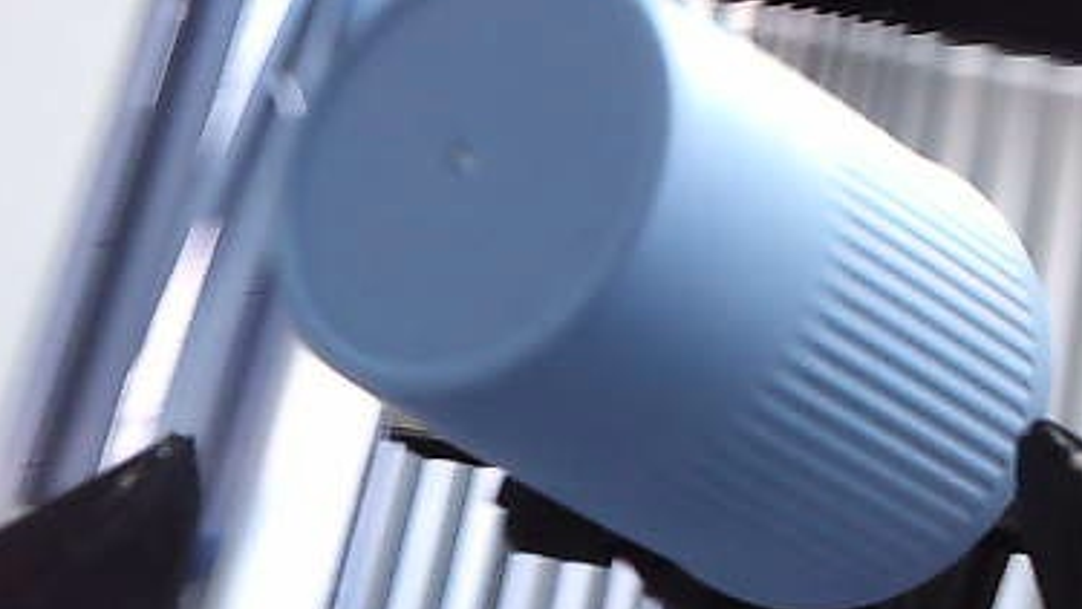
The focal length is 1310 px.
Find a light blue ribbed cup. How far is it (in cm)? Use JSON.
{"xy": [584, 232], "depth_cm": 19.3}
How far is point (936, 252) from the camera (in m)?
0.220
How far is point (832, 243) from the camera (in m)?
0.207
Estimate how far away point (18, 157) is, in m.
1.278
